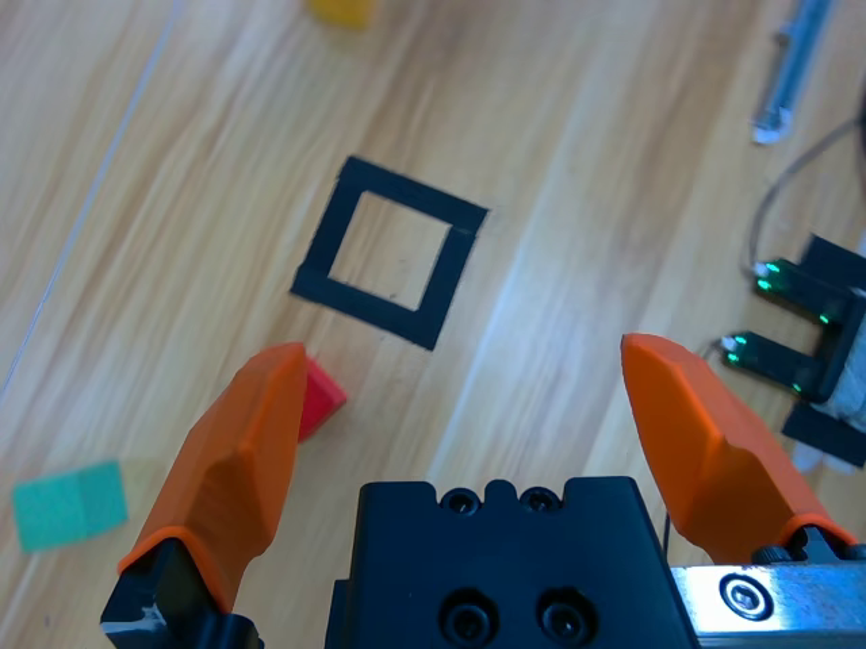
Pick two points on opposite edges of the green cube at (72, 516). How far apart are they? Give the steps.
Real size ≈ 4.0 cm
Opposite edges: (61, 474), (79, 540)
Size in the image = √((79 − 61)² + (540 − 474)²) = 68 px
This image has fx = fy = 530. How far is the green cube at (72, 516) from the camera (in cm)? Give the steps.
Depth = focal length × real size ÷ size in the image = 530 × 4.0 ÷ 68 = 31.2 cm
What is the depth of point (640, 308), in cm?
34.7
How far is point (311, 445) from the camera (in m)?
0.346
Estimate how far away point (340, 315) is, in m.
0.352
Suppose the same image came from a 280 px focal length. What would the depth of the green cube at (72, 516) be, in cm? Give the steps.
Depth = focal length × real size ÷ size in the image = 280 × 4.0 ÷ 68 = 16.5 cm
